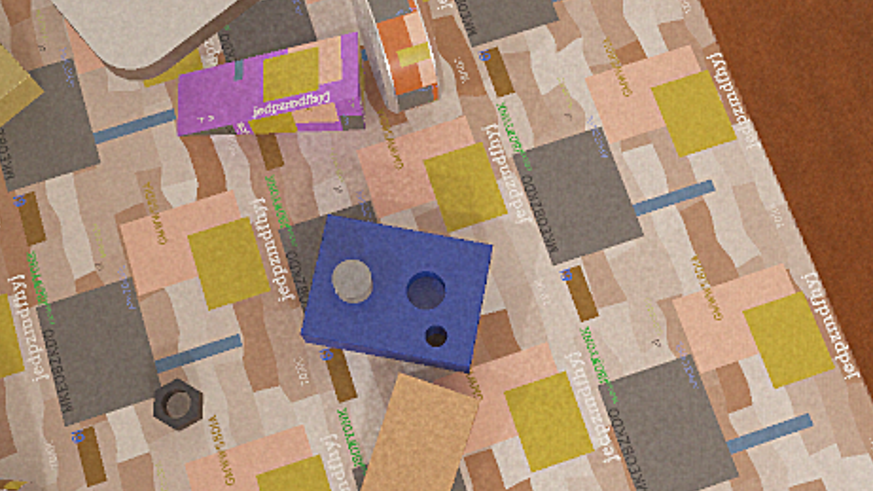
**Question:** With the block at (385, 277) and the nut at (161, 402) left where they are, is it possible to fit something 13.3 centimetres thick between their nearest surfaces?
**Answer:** no

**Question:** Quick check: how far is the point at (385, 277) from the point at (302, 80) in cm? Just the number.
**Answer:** 13.0

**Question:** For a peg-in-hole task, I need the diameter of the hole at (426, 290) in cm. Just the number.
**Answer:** 2.3

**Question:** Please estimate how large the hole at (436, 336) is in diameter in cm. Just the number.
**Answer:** 1.3

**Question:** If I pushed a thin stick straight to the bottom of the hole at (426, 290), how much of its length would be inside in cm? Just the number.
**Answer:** 1.5

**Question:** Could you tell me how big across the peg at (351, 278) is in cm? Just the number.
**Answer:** 2.2

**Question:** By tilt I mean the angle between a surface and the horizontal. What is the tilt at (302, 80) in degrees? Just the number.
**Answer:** 25

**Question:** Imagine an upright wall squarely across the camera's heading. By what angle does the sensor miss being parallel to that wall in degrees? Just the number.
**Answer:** 75

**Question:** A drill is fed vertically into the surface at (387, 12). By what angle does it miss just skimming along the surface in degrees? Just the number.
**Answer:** 87

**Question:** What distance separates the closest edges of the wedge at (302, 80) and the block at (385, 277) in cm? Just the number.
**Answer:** 6.2

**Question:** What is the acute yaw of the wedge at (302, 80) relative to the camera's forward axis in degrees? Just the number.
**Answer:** 89

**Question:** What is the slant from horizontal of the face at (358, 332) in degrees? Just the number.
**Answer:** 1

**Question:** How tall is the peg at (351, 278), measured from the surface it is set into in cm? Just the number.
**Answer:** 1.5

